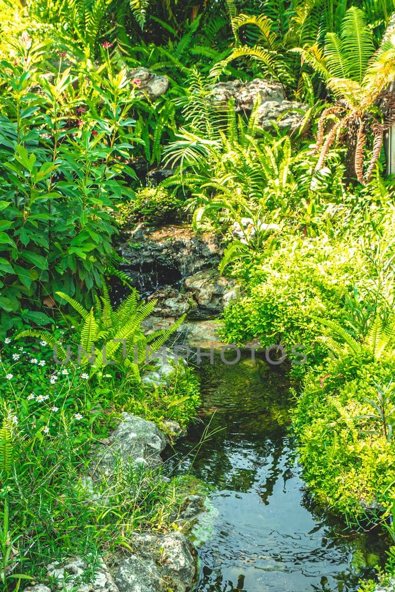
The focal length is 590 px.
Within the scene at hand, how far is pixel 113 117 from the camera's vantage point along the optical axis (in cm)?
525

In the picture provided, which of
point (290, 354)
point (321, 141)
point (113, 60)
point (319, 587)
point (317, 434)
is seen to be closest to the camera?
point (319, 587)

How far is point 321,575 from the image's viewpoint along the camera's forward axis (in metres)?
3.25

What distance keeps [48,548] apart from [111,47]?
880 cm

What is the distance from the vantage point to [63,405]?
3.84 m

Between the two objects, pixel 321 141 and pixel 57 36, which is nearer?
pixel 321 141

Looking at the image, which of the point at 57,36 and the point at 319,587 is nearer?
the point at 319,587

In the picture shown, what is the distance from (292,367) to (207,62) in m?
6.11

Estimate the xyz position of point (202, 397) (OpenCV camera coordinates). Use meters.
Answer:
(0.04, 0.89, 5.10)

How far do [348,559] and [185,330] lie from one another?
10.4ft

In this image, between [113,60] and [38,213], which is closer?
[38,213]

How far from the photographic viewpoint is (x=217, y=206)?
6991 millimetres

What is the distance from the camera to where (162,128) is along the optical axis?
27.4ft

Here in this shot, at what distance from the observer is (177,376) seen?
4.98 metres

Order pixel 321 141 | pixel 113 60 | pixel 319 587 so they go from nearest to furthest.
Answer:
pixel 319 587, pixel 321 141, pixel 113 60

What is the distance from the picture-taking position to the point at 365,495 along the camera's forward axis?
11.6 ft

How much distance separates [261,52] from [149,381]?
5.75 m

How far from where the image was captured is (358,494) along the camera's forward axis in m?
3.56

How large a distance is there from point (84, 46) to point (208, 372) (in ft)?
21.0

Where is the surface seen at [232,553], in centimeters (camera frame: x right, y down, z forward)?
(21, 155, 345)

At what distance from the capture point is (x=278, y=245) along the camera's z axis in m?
6.33

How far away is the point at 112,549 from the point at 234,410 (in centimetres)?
195

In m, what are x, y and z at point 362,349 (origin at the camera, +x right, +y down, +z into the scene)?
(1.18, 0.39, 4.29)
